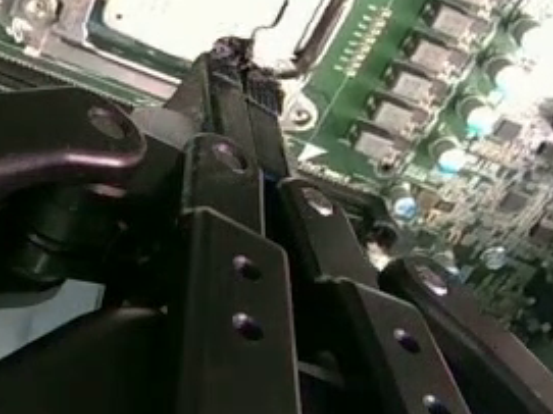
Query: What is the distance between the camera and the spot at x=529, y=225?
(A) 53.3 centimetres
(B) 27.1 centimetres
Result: B
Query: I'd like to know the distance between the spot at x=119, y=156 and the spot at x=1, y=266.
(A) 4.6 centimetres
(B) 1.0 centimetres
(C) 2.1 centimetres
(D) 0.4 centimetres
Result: C
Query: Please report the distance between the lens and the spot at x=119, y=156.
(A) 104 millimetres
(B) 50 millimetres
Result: A
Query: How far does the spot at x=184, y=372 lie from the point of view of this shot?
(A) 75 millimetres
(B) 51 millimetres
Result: A
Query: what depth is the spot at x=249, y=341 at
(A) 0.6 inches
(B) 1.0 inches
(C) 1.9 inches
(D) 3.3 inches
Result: D
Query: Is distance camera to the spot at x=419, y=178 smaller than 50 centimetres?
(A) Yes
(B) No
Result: A
